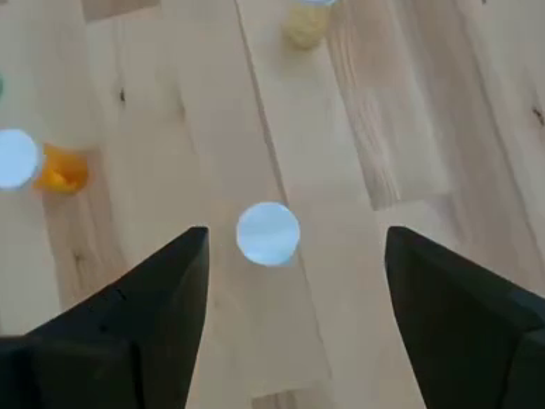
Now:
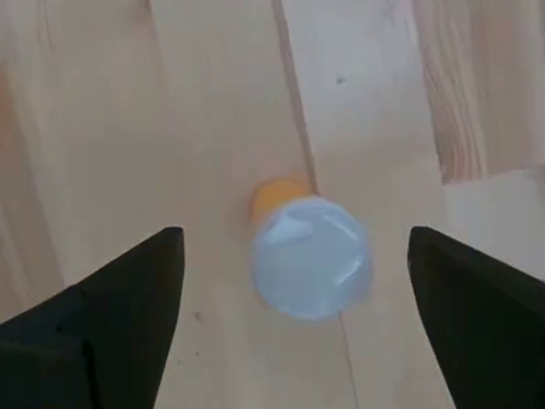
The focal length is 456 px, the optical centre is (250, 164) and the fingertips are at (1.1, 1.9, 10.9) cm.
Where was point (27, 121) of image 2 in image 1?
[111, 181]
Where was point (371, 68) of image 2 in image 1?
[320, 139]
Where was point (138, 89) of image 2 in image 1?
[177, 161]
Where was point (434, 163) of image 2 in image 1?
[366, 196]
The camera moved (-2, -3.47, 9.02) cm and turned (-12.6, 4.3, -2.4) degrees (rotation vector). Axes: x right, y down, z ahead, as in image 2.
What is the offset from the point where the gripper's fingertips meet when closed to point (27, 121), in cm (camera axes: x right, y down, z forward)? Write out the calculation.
Match in image 1: (111, 181)
Lens distortion: small
Without the rotation = (111, 181) rotated by (12.6, -4.3, 2.4) degrees = (71, 72)
Disparity in y = 72 - 121 = -49 px
Pixels from centre = 72 - 164 = -92 px
Depth = (focal length · move down - pixels from centre · move ahead) / disparity = (456 · (-3.47) - (-92) · 9.02) / (-49) = (-1582.32 - (-829.84)) / (-49) = -752.48 / (-49) = 15.4 cm
Right of the camera = (x - centre x) · depth / focal length = (27 - 250) · 15.4 / 456 = -7.5 cm
Down from the camera = (y - centre y) · depth / focal length = (121 - 164) · 15.4 / 456 = -1.5 cm
Offset = (right, down, depth) - fingertips = (-7.5, -1.5, 15.4) - (1.1, 1.9, 10.9) = (-8.6, -3.4, 4.5) cm
Would closing now pinch that exact spot? no
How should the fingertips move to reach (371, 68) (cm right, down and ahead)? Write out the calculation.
Match in image 1: (320, 139)
Lens distortion: small
Without the rotation = (320, 139) rotated by (12.6, -4.3, 2.4) degrees = (290, 39)
Disparity in x = 290 - 371 = -81 px
Pixels from centre = 290 - 250 = 40 px
Depth = (focal length · move right - pixels from centre · move ahead) / disparity = (456 · (-2) - 40 · 9.02) / (-81) = (-912 - 360.8) / (-81) = -1272.8 / (-81) = 15.7 cm
Right of the camera = (x - centre x) · depth / focal length = (371 - 250) · 15.7 / 456 = 4.2 cm
Down from the camera = (y - centre y) · depth / focal length = (68 - 164) · 15.7 / 456 = -3.3 cm
Offset = (right, down, depth) - fingertips = (4.2, -3.3, 15.7) - (1.1, 1.9, 10.9) = (3.1, -5.2, 4.8) cm
Would closing now pinch that exact spot? no
